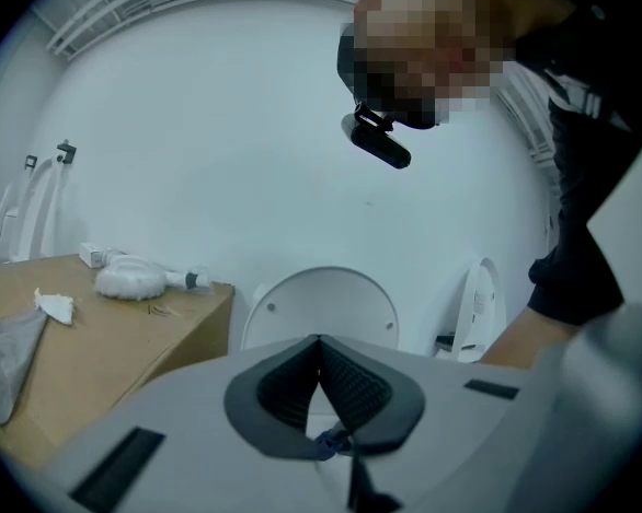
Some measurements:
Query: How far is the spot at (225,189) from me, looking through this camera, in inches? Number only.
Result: 18.5
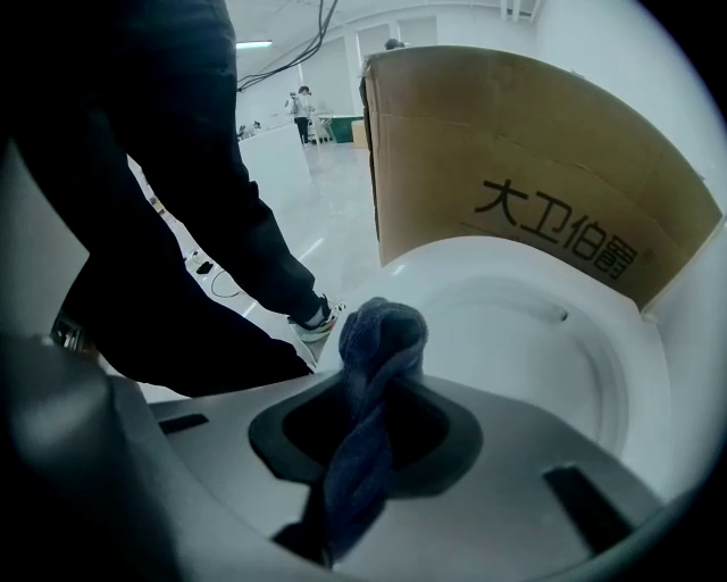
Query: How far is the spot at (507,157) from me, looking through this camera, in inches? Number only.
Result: 7.4
